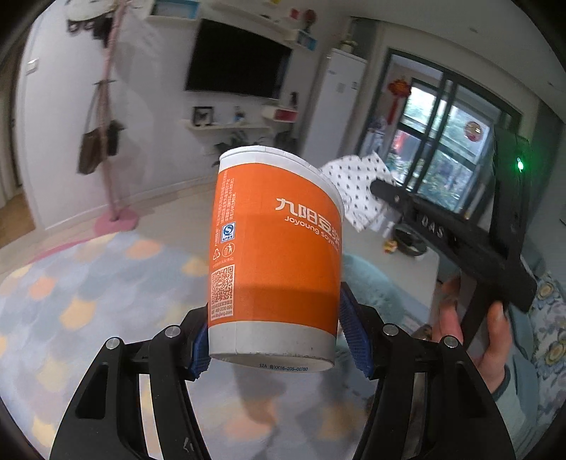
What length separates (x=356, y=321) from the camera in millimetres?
84

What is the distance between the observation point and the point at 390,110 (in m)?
3.423

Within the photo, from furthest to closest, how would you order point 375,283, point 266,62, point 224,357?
1. point 266,62
2. point 375,283
3. point 224,357

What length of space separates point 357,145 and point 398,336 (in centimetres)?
321.9

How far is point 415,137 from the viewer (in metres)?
3.281

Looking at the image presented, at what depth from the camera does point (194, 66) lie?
1.176 meters

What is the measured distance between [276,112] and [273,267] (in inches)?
90.97

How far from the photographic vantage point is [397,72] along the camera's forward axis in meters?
2.922

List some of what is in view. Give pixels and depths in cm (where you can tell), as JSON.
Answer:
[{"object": "round table", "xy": [71, 318]}, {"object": "wrapper", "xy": [357, 188], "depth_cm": 21.1}]

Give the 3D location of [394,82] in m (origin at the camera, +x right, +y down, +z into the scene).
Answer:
(2.160, -2.947, 3.073)

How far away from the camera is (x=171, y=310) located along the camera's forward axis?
0.221 metres

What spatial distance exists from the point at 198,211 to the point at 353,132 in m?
2.327

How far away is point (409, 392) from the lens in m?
0.044

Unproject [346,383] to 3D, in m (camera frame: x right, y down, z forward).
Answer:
(0.075, 0.177, 0.208)

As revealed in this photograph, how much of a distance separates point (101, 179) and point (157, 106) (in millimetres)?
684

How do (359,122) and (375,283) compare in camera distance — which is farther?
(359,122)

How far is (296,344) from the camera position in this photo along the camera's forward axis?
7.2 centimetres

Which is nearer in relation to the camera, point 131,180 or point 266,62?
point 131,180
